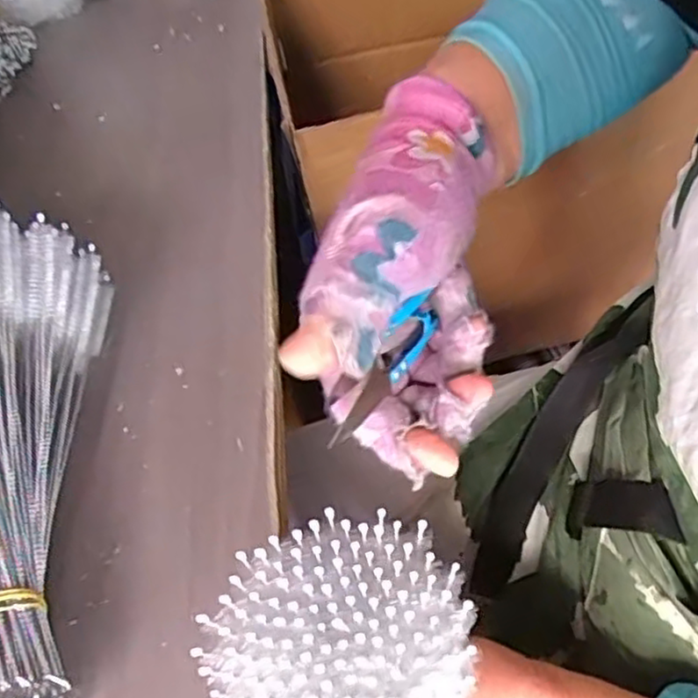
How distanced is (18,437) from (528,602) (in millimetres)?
286

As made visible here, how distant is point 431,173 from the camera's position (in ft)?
0.809

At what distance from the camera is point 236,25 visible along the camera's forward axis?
2.237 ft

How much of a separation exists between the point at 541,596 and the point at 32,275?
32.4cm

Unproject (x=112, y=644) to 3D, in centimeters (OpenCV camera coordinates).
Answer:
(-9.4, 12.3, 29.2)

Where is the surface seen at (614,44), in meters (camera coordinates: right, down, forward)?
(0.121, -0.136, 0.307)

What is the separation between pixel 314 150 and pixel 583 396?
0.322 metres

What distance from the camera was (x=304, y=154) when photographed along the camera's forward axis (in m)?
0.594

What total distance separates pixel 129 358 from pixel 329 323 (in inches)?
8.43

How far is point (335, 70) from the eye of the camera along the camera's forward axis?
2.807ft

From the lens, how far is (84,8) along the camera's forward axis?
713 mm

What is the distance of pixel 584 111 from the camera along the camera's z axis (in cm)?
32.5

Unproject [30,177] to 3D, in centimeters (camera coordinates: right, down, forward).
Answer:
(-21.9, -11.8, 53.5)

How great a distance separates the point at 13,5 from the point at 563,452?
0.619 meters

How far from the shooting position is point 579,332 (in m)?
0.882

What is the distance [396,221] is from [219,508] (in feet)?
0.558

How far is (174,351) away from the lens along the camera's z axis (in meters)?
0.401

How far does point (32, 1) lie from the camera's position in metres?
0.684
